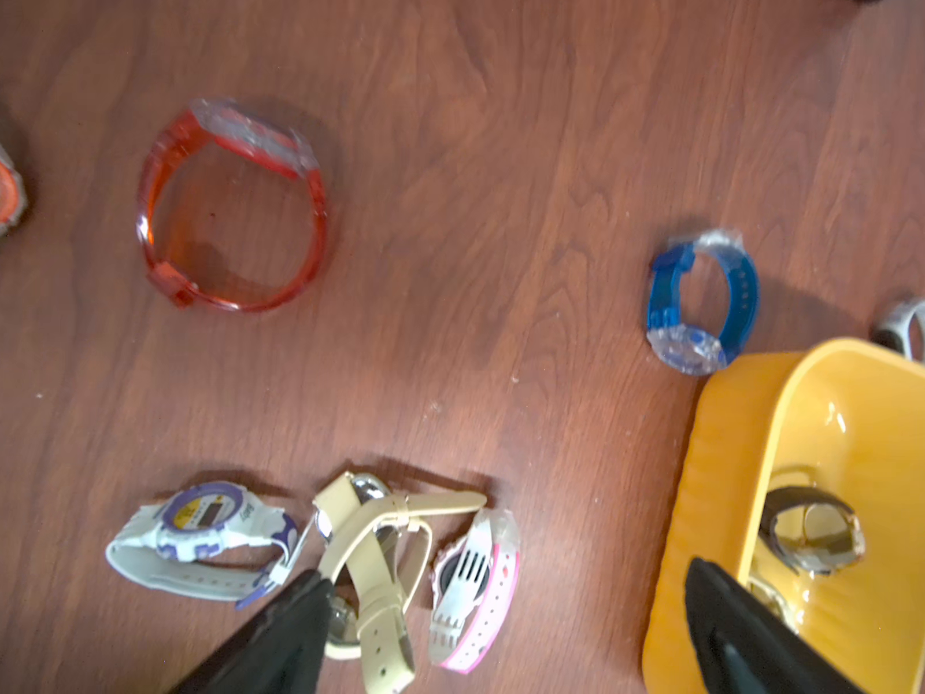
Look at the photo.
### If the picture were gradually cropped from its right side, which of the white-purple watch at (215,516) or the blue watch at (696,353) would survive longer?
the white-purple watch

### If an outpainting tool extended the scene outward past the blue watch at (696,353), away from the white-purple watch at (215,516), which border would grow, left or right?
right

